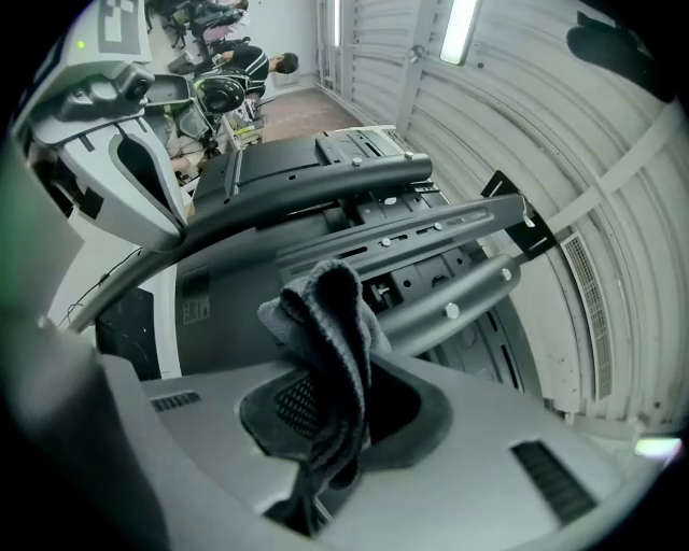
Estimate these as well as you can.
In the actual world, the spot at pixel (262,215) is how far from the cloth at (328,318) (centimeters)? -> 18.1
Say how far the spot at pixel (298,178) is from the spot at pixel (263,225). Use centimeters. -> 13.4
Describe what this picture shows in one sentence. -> A fisheye view shows a gripper with a dark, crumpled cloth in front of dark metal panels and rails, with a person and clutter in the background of a white-walled room.
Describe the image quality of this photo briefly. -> Fisheye distortion, dark corners, slightly soft detail
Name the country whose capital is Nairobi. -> Kenya
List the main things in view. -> Dark cloth, gripper parts, metal rails, dark panel, person, ceiling lights
